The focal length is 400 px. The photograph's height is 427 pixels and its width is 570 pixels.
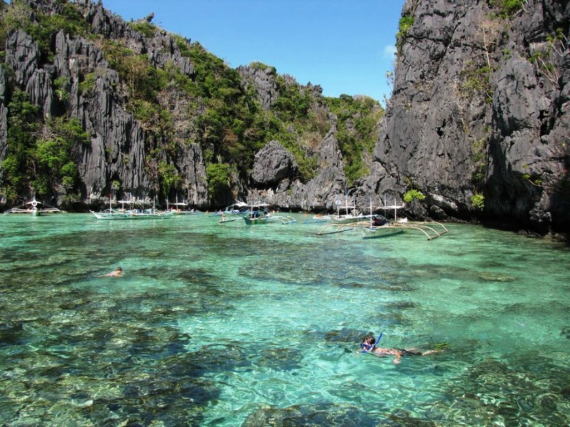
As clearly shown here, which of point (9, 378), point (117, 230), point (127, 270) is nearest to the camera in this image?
point (9, 378)

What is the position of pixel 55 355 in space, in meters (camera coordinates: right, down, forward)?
(-4.10, 2.54, 7.16)

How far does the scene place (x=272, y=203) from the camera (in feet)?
245

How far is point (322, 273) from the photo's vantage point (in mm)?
15109

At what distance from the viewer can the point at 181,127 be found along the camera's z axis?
6825 cm

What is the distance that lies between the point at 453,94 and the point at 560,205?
19343 mm

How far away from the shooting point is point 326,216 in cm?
4725

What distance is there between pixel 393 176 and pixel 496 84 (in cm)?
1892

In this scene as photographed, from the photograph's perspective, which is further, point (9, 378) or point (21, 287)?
point (21, 287)

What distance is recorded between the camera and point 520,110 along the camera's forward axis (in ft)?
78.9

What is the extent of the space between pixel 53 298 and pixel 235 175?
64.1m

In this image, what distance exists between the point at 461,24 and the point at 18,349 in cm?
4383

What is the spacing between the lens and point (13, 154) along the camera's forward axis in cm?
4909

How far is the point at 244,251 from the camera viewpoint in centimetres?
2116

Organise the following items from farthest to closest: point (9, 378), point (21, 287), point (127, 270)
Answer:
point (127, 270) > point (21, 287) > point (9, 378)

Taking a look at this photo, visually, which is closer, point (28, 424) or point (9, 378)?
point (28, 424)

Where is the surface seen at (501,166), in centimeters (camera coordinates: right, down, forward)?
(1459, -316, 2695)

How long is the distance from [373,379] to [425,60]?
44.6 metres

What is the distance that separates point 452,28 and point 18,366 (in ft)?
154

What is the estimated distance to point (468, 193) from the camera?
3478 cm

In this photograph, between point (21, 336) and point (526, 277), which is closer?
point (21, 336)

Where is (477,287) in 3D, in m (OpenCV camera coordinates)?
(6.09, 2.34, 12.64)

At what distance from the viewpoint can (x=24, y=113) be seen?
50.5 m
